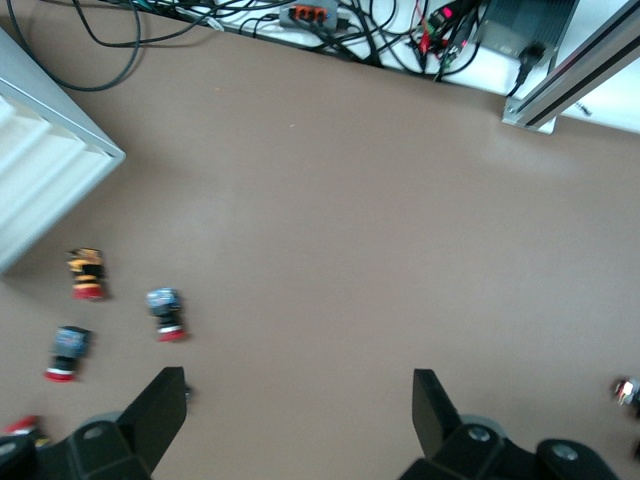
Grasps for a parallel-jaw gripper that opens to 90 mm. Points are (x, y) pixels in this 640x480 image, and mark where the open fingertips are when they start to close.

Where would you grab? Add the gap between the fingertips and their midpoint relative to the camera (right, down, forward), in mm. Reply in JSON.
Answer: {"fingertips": [[153, 317], [185, 309]], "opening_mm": 51, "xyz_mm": [-236, 106, 593]}

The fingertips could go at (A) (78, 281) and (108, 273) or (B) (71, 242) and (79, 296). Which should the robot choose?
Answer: A

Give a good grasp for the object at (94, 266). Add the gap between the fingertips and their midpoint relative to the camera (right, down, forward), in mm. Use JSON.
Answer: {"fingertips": [[89, 246], [93, 301]], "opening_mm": 86, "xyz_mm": [-361, 46, 599]}

